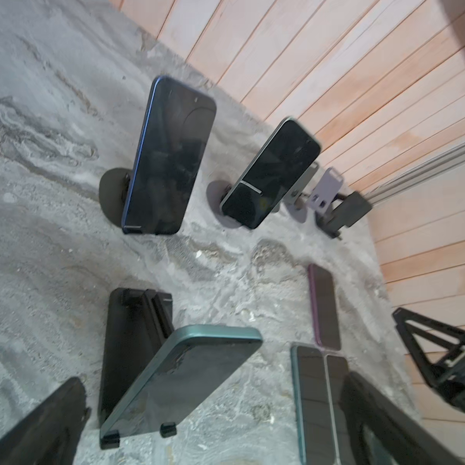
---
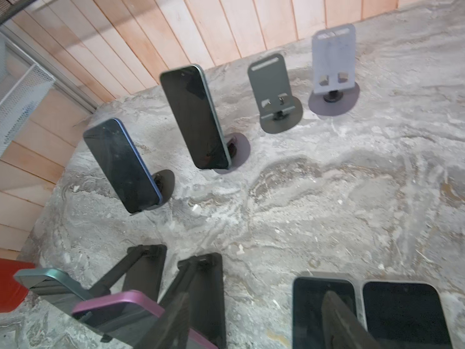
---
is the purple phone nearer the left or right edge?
left
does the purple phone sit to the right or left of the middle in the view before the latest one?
right
